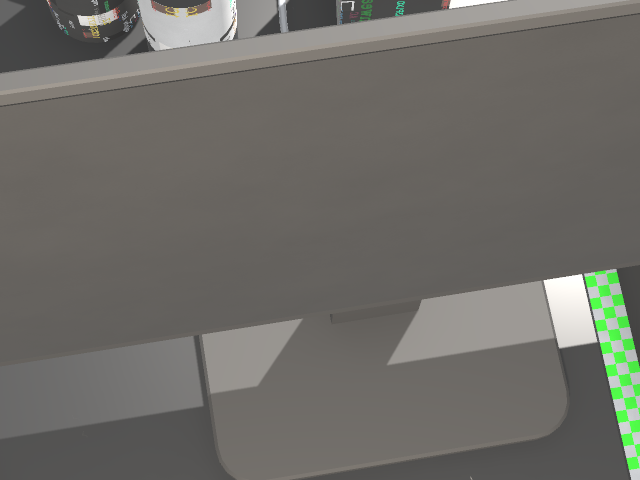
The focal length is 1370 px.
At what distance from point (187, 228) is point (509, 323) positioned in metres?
0.311

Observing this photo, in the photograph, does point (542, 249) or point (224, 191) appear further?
point (542, 249)

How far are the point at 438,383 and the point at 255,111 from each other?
0.383 metres

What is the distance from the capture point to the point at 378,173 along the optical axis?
582 millimetres

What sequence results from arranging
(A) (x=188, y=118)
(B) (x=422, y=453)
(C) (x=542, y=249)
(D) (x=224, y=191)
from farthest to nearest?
(B) (x=422, y=453)
(C) (x=542, y=249)
(D) (x=224, y=191)
(A) (x=188, y=118)

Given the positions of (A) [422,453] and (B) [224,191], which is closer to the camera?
(B) [224,191]

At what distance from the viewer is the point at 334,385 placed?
842mm

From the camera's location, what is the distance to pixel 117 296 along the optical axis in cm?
68.7

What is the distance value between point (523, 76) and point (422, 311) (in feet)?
1.194

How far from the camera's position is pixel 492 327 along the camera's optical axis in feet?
2.807

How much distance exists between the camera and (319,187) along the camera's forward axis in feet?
1.923

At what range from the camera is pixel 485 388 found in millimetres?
843

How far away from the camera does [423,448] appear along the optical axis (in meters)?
0.831

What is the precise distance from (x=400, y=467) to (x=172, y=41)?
29.7 centimetres

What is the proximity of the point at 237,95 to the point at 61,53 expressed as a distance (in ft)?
1.526

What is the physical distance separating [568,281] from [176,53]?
0.476m

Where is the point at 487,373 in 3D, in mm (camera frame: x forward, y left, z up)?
(846, -103, -82)

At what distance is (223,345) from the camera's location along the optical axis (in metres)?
0.848

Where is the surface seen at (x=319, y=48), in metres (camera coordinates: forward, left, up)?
(0.460, 0.000, 0.064)

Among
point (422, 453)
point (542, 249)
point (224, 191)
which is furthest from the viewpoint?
point (422, 453)

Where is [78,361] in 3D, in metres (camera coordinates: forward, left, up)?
(0.853, 0.150, -0.076)

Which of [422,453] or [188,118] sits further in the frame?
[422,453]

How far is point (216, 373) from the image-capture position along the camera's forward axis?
84.3 cm
